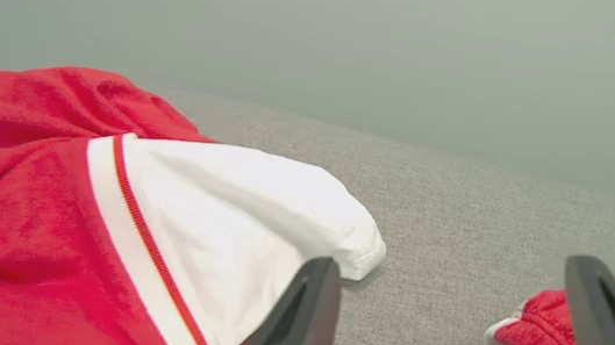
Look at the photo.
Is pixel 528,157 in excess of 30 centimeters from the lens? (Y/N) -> Y
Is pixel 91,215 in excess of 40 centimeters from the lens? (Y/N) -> N
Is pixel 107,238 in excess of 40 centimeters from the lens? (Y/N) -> N
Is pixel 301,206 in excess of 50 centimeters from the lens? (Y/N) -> N
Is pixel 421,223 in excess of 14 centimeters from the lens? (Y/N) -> Y
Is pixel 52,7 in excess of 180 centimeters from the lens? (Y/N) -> N
